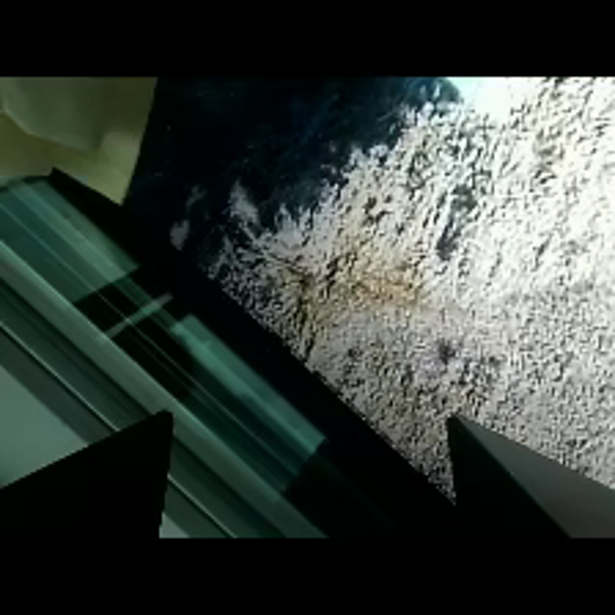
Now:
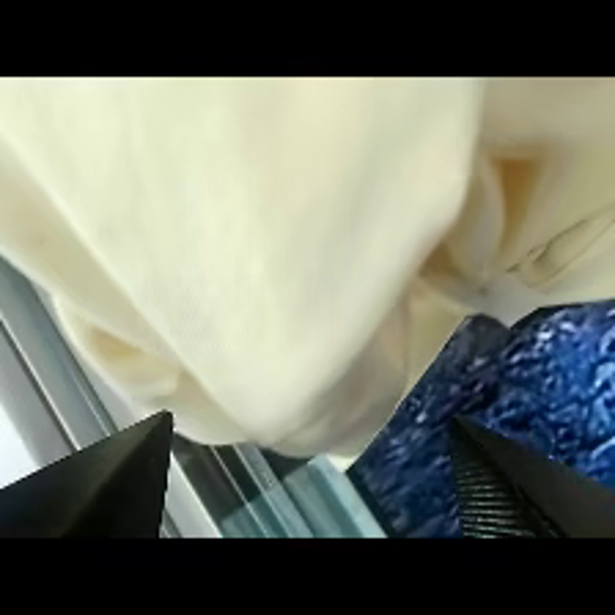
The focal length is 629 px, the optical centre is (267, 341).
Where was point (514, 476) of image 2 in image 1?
on the gripper
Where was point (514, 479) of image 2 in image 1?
on the gripper
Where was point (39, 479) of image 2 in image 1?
on the gripper
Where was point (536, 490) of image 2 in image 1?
on the gripper
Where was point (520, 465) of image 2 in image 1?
on the gripper
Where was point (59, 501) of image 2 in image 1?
on the gripper
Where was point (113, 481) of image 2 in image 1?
on the gripper
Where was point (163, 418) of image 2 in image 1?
on the gripper
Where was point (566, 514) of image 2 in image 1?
on the gripper
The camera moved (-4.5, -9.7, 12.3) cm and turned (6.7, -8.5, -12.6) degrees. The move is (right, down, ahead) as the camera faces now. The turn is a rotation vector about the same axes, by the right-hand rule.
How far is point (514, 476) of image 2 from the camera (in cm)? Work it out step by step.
Match in image 1: it moves with the camera, so can't triangulate
Estimated depth: about 13.4 cm
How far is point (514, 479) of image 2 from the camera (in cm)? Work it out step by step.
Match in image 1: it moves with the camera, so can't triangulate
Estimated depth: about 13.3 cm
